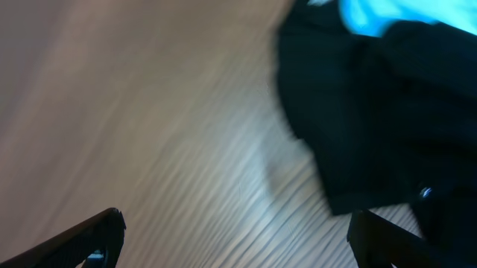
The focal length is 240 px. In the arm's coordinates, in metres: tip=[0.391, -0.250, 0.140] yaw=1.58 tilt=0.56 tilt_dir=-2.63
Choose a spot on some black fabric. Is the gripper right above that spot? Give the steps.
Black fabric: pixel (378, 93)
Spot straight below the gripper: (280, 177)
Gap right in the image ≈ 0.084 m
Gap up in the image ≈ 0.076 m
Image right, in the arm's axes = (cos(yaw), sin(yaw)) = (cos(1.58), sin(1.58)) = (-0.009, 1.000)
Image up, in the arm's axes = (-sin(yaw), cos(yaw)) = (-1.000, -0.009)
Move = gap right × image right + gap up × image up = 0.084 × (-0.009, 1.000) + 0.076 × (-1.000, -0.009) = (-0.077, 0.083) m
Goal = tip + move = (0.391, -0.250) + (-0.077, 0.083) = (0.314, -0.167) m
Length of the move = √((-0.077)² + 0.083²) = 0.113 m
Lined up (within 0.02 m)? 0.113 ≥ 0.02, so no
